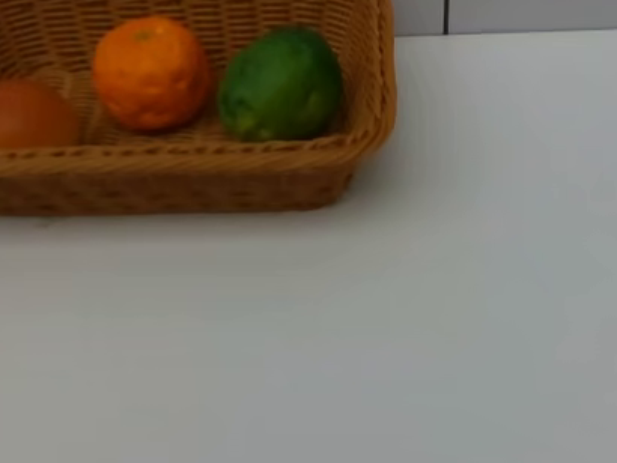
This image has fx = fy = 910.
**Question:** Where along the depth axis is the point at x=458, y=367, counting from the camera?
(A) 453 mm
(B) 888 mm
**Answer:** (A) 453 mm

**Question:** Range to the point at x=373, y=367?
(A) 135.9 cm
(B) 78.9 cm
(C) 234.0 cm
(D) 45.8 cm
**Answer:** (D) 45.8 cm

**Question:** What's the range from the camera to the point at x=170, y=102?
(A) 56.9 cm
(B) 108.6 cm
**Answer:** (A) 56.9 cm

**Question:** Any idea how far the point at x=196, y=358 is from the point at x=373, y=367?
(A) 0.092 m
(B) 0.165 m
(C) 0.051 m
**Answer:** (A) 0.092 m

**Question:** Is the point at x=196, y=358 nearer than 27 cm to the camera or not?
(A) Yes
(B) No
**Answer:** (B) No

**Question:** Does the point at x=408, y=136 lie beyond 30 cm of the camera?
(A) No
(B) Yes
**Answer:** (B) Yes

